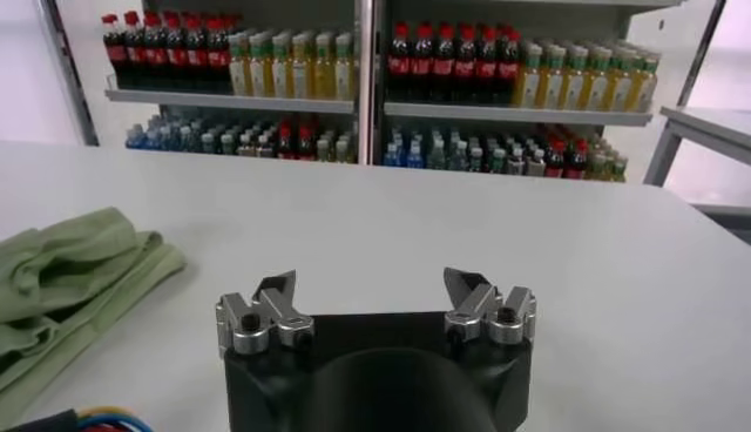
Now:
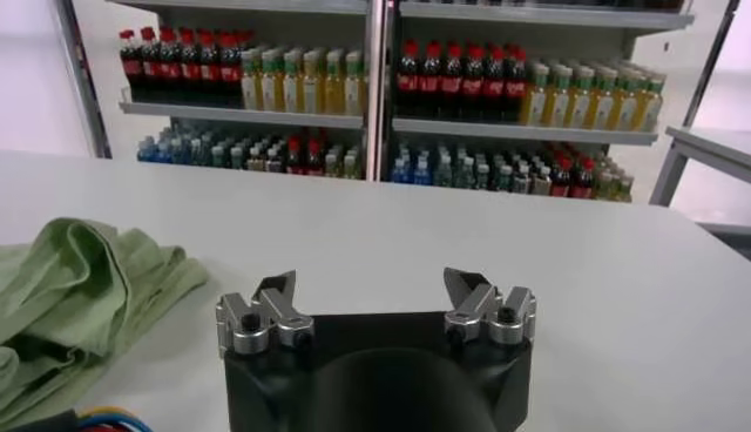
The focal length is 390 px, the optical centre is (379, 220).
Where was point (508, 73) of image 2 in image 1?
[501, 54]
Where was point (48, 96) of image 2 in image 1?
[33, 85]
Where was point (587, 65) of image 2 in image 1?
[581, 44]
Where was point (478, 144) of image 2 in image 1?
[471, 128]
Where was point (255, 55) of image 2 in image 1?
[242, 39]
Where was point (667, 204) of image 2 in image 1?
[661, 185]
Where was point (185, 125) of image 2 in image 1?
[175, 112]
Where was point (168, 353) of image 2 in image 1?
[144, 341]
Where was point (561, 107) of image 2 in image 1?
[554, 88]
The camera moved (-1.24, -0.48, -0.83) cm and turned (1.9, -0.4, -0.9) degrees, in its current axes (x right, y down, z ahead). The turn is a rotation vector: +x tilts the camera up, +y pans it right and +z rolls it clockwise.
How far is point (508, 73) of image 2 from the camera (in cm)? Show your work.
In image 1: (501, 54)
Lens distortion: small
Corrected for the turn = (501, 54) rotated by (-1.9, 0.4, 0.9) degrees = (505, 71)
Parallax in x = 505 - 508 = -3 px, too small to triangulate
Estimated depth ≈ 126.4 cm
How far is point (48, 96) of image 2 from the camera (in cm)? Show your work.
In image 1: (33, 85)
Lens distortion: small
Corrected for the turn = (33, 85) rotated by (-1.9, 0.4, 0.9) degrees = (44, 95)
Parallax in x = 44 - 48 = -4 px, too small to triangulate
Estimated depth ≈ 209.9 cm
